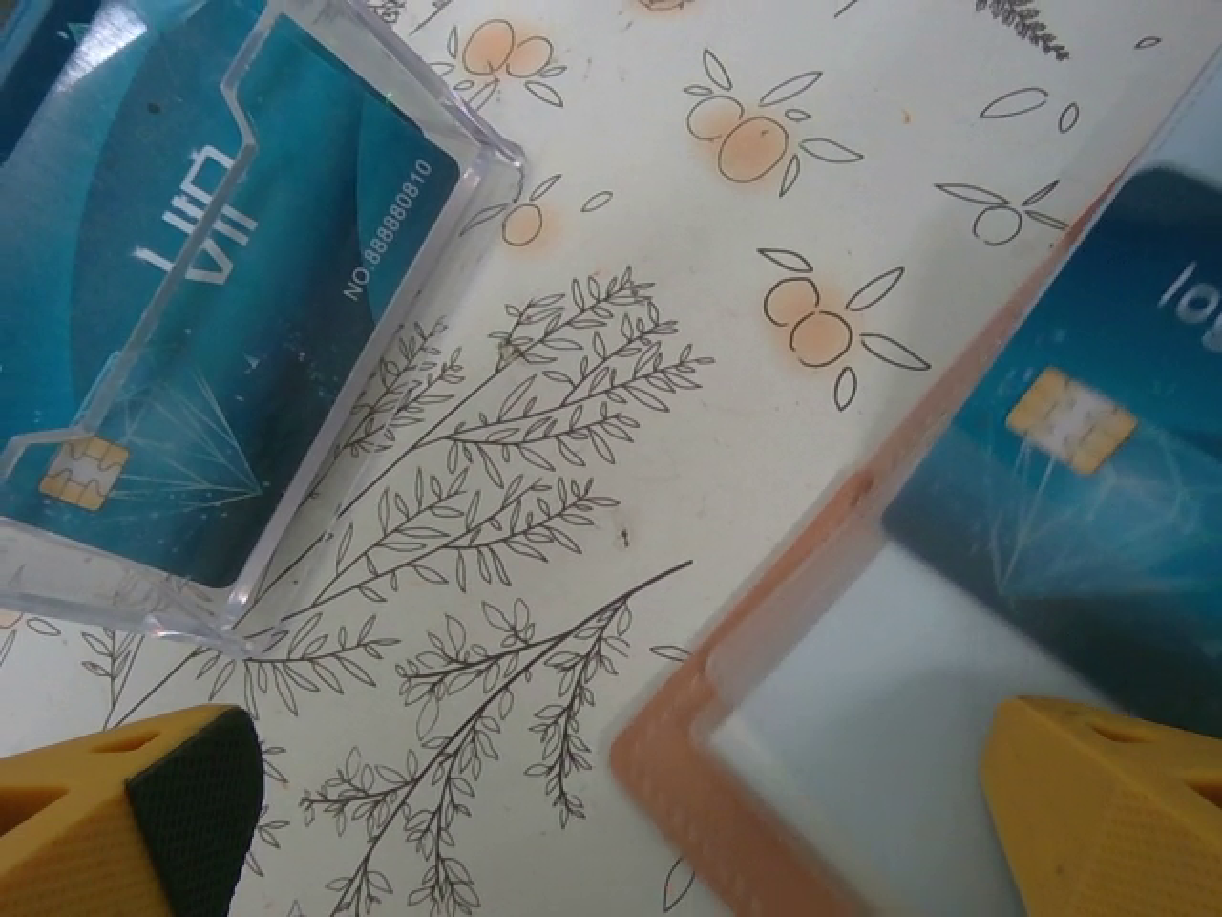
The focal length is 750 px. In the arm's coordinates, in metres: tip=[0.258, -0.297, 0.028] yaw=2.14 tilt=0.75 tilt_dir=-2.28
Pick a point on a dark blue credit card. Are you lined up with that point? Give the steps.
Dark blue credit card: pixel (1089, 478)
Where the gripper would land if lowered straight down: (656, 725)
Offset right in the picture ≈ 0.060 m
Offset up in the picture ≈ 0.031 m
Picture right, in the arm's axes = (cos(yaw), sin(yaw)) = (cos(2.14), sin(2.14)) = (-0.539, 0.842)
Picture up, in the arm's axes = (-sin(yaw), cos(yaw)) = (-0.842, -0.539)
Move = offset right * picture right + offset up * picture up = 0.060 * (-0.539, 0.842) + 0.031 * (-0.842, -0.539) = (-0.058, 0.034) m
Target = tip + move = (0.258, -0.297) + (-0.058, 0.034) = (0.200, -0.263) m
Length of the move = sqrt((-0.058)^2 + 0.034^2) = 0.067 m
Lined up (within 0.02 m)? 0.067 >= 0.02, so no
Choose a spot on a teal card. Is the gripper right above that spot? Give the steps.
Teal card: pixel (210, 325)
Where the gripper would land if lowered straight down: (656, 725)
Offset right in the picture ≈ -0.064 m
Offset up in the picture ≈ 0.062 m
Picture right, in the arm's axes = (cos(yaw), sin(yaw)) = (cos(2.14), sin(2.14)) = (-0.539, 0.842)
Picture up, in the arm's axes = (-sin(yaw), cos(yaw)) = (-0.842, -0.539)
Move = offset right * picture right + offset up * picture up = -0.064 * (-0.539, 0.842) + 0.062 * (-0.842, -0.539) = (-0.018, -0.087) m
Target = tip + move = (0.258, -0.297) + (-0.018, -0.087) = (0.240, -0.384) m
Length of the move = sqrt((-0.018)^2 + (-0.087)^2) = 0.089 m
Lined up (within 0.02 m)? 0.089 >= 0.02, so no
